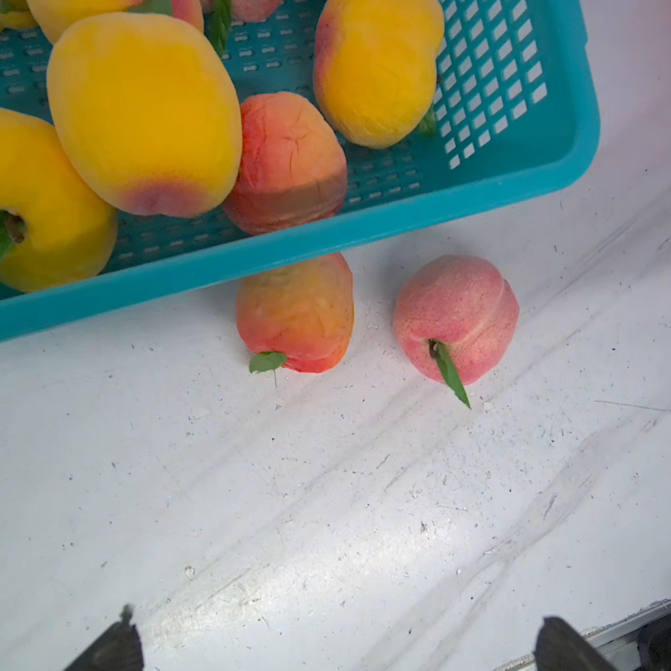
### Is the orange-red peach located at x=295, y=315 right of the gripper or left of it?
left

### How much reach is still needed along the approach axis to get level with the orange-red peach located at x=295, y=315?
15.3 cm

